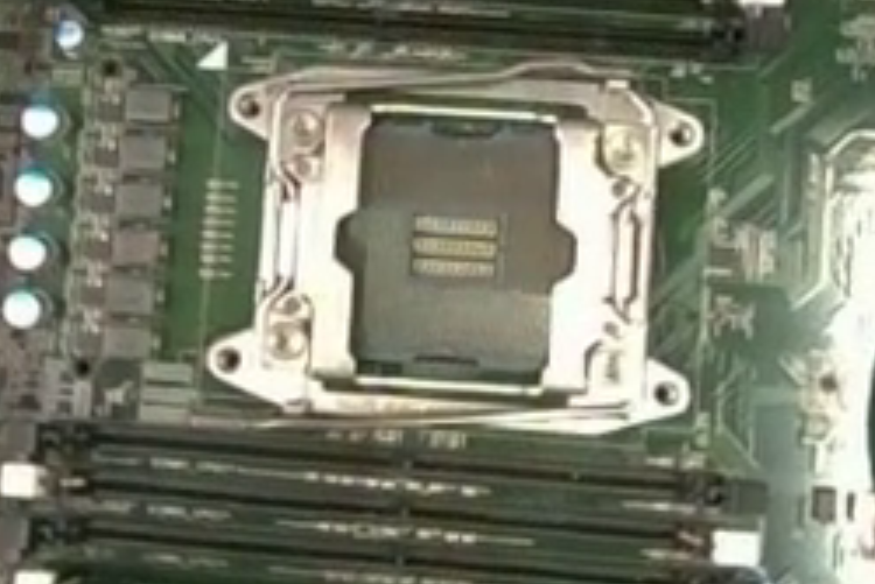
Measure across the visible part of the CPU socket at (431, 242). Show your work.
Physical span ≈ 8.4 cm
Endpoints: (263, 233), (651, 254)
Apparent span = √((651 - 263)² + (254 - 233)²) = 389 px
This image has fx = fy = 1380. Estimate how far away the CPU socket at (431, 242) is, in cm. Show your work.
Depth = focal length · physical span / apparent span = 1380 · 8.4 / 389 = 29.8 cm
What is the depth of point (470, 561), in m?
0.29
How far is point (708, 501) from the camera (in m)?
0.29
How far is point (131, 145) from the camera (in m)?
0.30
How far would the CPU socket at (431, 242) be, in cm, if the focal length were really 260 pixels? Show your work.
Depth = focal length · physical span / apparent span = 260 · 8.4 / 389 = 5.6 cm
